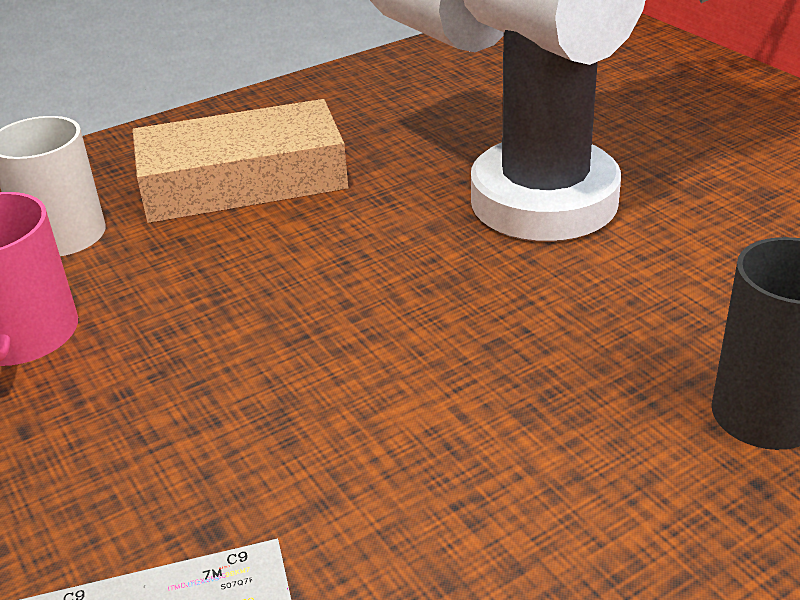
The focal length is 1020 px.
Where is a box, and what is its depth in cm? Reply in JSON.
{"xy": [238, 160], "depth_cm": 85.5}
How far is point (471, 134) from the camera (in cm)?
96.8
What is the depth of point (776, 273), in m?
0.621
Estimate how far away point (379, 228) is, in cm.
84.4
